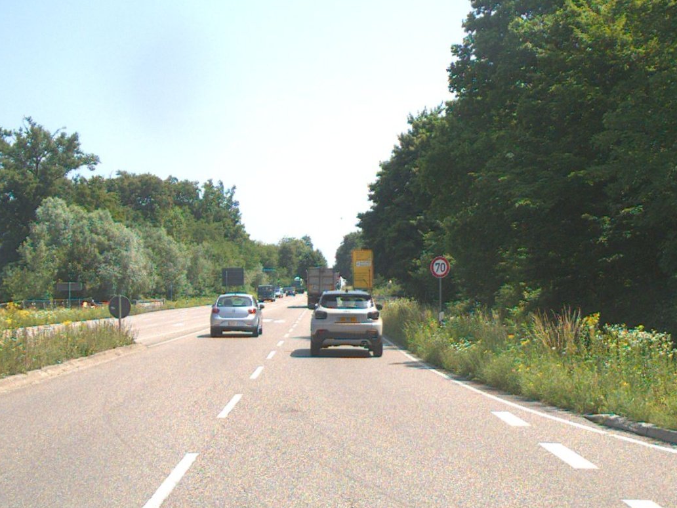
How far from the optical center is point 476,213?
117ft

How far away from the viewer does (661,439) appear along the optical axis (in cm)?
1141

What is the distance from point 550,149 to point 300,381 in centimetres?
1471

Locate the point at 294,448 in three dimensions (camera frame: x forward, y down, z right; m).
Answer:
(10.65, 1.87, -0.45)

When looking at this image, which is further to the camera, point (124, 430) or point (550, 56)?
point (550, 56)

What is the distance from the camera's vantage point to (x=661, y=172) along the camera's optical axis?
22748 mm

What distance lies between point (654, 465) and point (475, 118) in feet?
98.8

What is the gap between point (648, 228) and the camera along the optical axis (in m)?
31.1

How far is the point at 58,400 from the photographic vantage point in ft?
48.9

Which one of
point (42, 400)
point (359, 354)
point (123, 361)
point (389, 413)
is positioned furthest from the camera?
point (359, 354)

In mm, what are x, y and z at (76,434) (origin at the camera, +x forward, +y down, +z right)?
(11486, 1868, -2849)

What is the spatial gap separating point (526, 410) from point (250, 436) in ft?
14.9

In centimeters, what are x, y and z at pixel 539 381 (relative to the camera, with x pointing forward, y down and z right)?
(1558, 180, 298)

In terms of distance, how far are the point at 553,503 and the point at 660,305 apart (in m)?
20.1

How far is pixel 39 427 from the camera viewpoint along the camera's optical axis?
39.4ft

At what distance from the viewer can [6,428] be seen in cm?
1185

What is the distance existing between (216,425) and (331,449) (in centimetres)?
216

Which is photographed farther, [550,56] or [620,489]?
[550,56]

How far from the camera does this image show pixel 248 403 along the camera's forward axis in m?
14.9

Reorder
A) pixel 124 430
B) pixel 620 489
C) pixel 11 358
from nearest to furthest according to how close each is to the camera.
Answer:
pixel 620 489, pixel 124 430, pixel 11 358

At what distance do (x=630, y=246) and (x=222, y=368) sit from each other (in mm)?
12746

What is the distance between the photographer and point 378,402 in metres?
15.2
